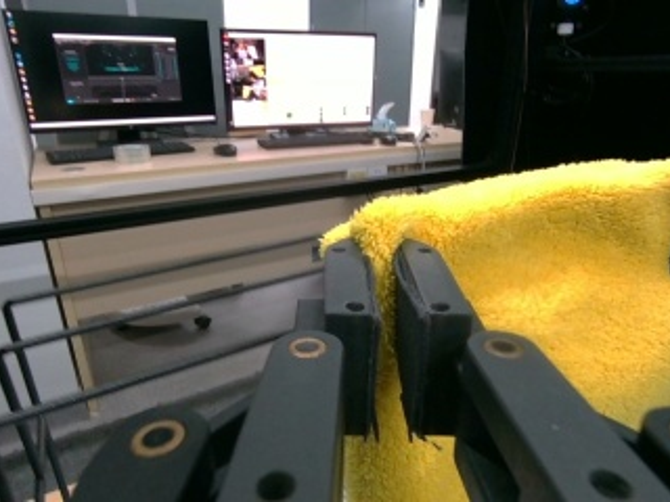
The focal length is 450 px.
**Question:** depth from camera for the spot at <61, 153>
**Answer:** 1.34m.

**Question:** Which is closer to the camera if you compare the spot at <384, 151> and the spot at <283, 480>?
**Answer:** The spot at <283, 480>.

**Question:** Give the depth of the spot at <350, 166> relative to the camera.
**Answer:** 1.57m.

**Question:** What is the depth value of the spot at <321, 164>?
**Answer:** 1.51m.

